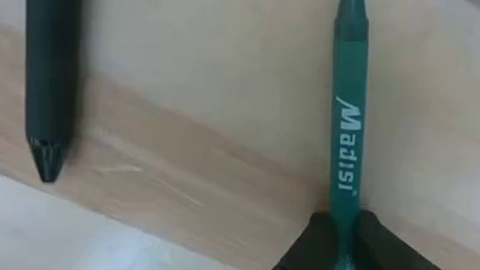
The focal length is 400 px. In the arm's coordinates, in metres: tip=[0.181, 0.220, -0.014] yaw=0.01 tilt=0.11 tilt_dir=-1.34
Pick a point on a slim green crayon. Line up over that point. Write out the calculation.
Slim green crayon: pixel (345, 125)
Spot straight below the gripper: (339, 231)
Offset right in the picture ≈ -0.001 m
Offset up in the picture ≈ 0.033 m
Picture right, in the arm's axes = (cos(yaw), sin(yaw)) = (cos(0.01), sin(0.01)) = (1.000, 0.010)
Picture up, in the arm's axes = (-sin(yaw), cos(yaw)) = (-0.010, 1.000)
Move = offset right · picture right + offset up · picture up = -0.001 · (1.000, 0.010) + 0.033 · (-0.010, 1.000) = (-0.001, 0.033) m
Goal = tip + move = (0.181, 0.220) + (-0.001, 0.033) = (0.180, 0.253) m
Length of the move = √((-0.001)² + 0.033²) = 0.033 m
Lined up before moving (within 0.02 m)? 0.033 ≥ 0.02, so no
